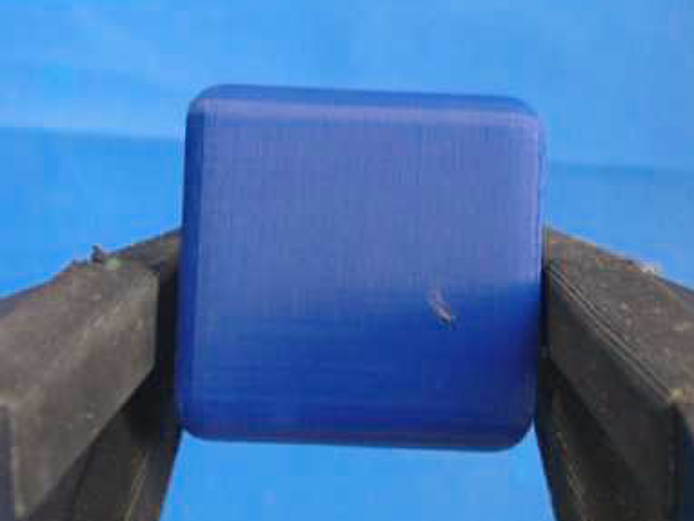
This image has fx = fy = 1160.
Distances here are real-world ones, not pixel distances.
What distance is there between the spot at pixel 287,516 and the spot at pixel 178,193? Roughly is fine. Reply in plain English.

Measured in 3D, the distance from the spot at pixel 287,516 to the spot at pixel 178,193 is 0.10 m.

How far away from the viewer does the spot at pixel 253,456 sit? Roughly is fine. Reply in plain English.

The camera sees the spot at pixel 253,456 at a depth of 0.33 m.

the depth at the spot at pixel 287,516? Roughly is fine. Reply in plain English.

Measured from the camera, the spot at pixel 287,516 is 0.33 m away.

